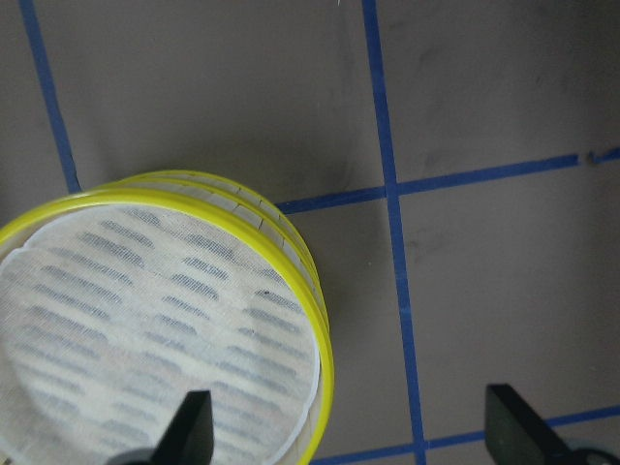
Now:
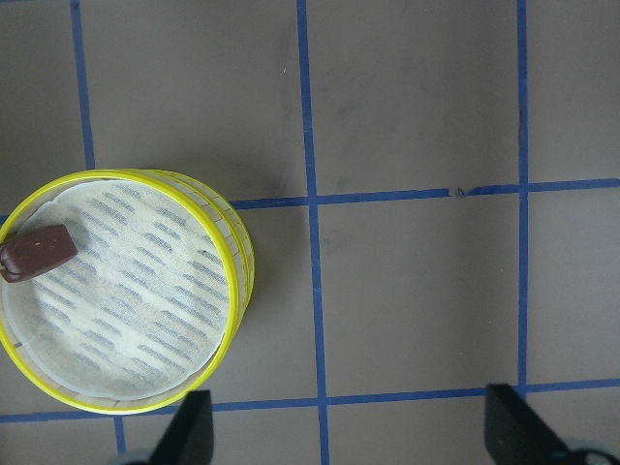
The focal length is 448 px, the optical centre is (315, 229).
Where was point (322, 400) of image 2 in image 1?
[418, 445]
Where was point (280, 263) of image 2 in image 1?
[353, 279]
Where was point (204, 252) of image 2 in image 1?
[267, 293]
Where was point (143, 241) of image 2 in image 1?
[173, 288]
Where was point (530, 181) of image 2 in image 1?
out of view
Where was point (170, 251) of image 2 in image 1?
[214, 298]
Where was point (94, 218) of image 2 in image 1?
[92, 263]
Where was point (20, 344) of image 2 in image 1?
[12, 460]
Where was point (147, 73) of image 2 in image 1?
[136, 28]
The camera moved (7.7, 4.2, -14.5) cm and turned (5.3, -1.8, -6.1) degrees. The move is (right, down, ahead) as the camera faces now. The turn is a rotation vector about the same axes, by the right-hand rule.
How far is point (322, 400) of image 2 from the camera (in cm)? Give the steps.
Match in image 1: (418, 445)
Lens distortion: small
With the camera's turn undone = (418, 445) rotated by (-5.3, 1.8, 6.1) degrees = (411, 512)
Parallax in y = 512 - 400 = 112 px
Pixels from centre = 512 - 229 = 283 px
Depth = (focal length * move down - pixels from centre * move ahead) / parallax = (448 * 4.2 - 283 * (-14.5)) / 112 = (1881.6 - (-4103.5)) / 112 = 5985.1 / 112 = 53.4 cm
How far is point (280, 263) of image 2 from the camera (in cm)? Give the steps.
Match in image 1: (353, 279)
Lens distortion: small
With the camera's turn undone = (353, 279) rotated by (-5.3, 1.8, 6.1) degrees = (360, 326)
Parallax in x = 360 - 280 = 80 px
Pixels from centre = 360 - 315 = 45 px
Depth = (focal length * move right - pixels from centre * move ahead) / parallax = (448 * 7.7 - 45 * (-14.5)) / 80 = (3449.6 - (-652.5)) / 80 = 4102.1 / 80 = 51.3 cm
